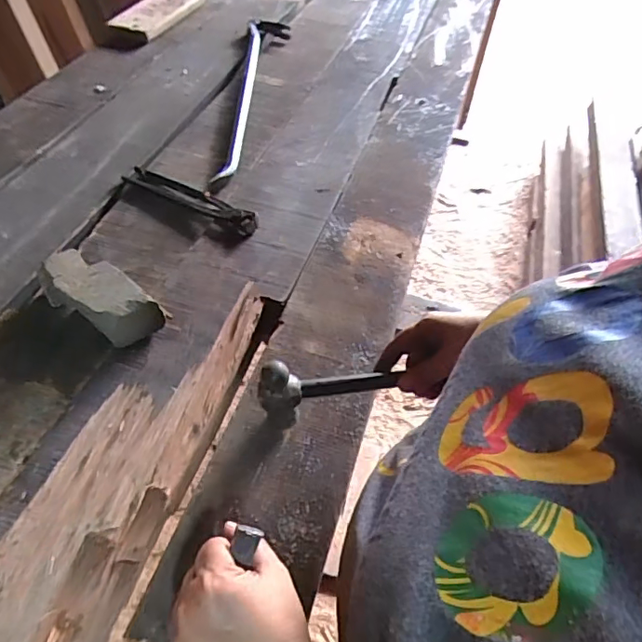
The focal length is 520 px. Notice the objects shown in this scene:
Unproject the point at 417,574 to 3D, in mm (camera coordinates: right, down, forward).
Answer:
(39, 101, 209)

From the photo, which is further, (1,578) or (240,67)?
(240,67)

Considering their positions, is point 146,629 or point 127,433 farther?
point 127,433

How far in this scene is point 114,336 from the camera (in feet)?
1.823

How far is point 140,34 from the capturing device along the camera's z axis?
1.068m

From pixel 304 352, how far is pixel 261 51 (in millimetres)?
803

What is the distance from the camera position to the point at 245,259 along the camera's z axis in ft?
2.194

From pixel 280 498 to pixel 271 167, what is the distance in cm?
51.9

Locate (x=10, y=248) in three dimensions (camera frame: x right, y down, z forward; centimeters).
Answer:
(-39.0, -9.1, 65.7)

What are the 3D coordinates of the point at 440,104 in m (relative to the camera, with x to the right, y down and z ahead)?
(0.230, -0.416, 1.005)

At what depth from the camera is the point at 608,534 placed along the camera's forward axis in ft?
0.557

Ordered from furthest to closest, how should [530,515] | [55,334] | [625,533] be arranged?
[55,334] > [530,515] > [625,533]

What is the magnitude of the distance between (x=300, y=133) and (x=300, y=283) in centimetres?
35.0

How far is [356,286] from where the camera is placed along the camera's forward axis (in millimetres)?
661

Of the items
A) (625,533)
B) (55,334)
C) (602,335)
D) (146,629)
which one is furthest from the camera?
(55,334)

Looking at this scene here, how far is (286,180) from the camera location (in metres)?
0.790

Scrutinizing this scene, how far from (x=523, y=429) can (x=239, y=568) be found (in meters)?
0.217

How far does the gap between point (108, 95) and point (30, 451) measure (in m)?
0.668

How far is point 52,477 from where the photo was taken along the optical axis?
1.533ft

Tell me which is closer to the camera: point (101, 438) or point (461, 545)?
point (461, 545)

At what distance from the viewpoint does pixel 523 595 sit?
6.88 inches

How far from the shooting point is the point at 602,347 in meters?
0.221

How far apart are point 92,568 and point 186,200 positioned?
0.472 m
